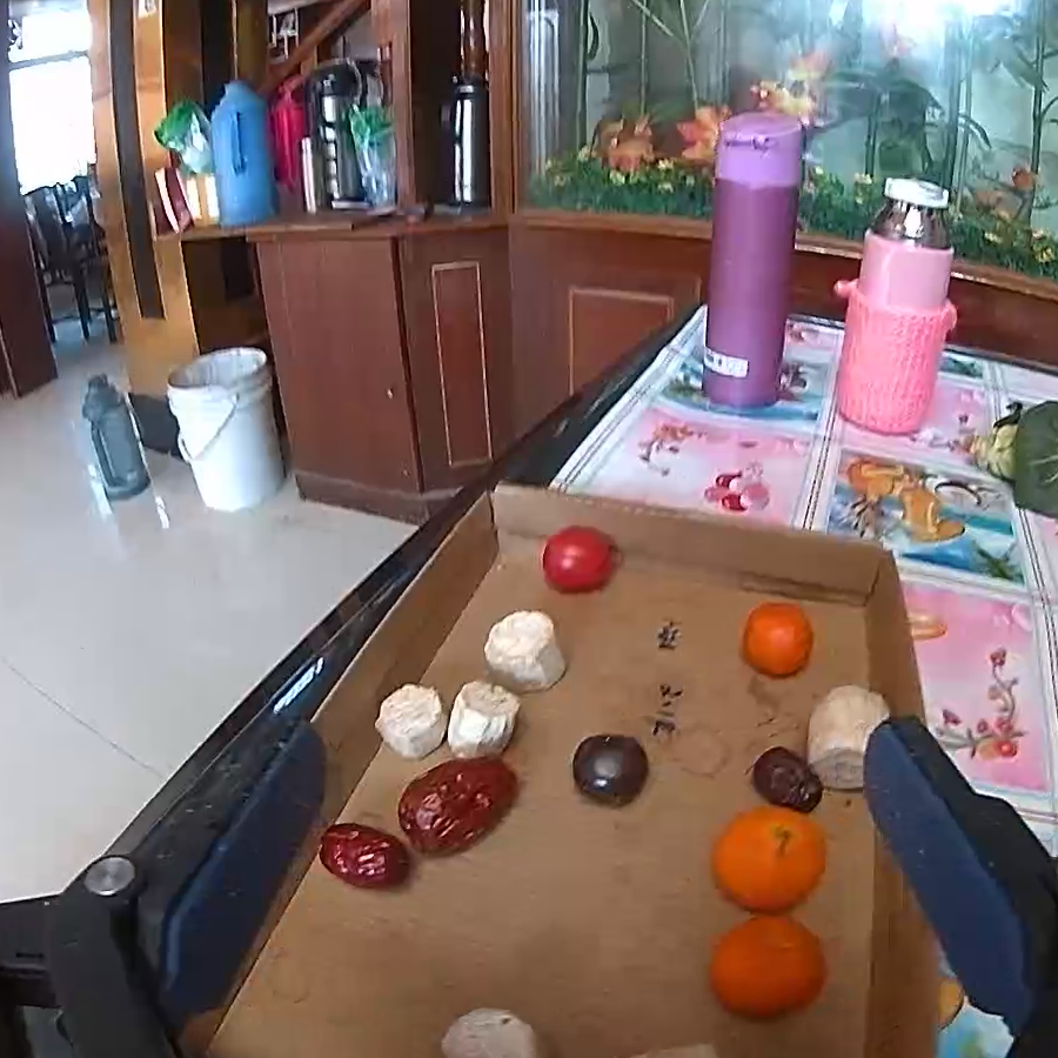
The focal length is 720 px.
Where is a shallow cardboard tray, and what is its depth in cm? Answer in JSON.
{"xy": [583, 917], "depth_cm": 20.8}
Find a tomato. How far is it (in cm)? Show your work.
Position in the image: (576, 561)
Opposite edges: (544, 556), (614, 564)
Apparent size = √((614 - 544)² + (564 - 556)²) = 70 px
Physical size ≈ 3.4 cm
Depth = focal length · physical size / apparent size = 720 · 3.4 / 70 = 35.0 cm
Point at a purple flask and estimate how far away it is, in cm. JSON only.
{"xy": [759, 147], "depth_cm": 44.4}
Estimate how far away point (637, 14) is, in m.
1.19
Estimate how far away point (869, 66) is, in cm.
110.7
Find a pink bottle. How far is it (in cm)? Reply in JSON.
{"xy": [903, 317], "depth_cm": 46.3}
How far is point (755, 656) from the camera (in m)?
0.30
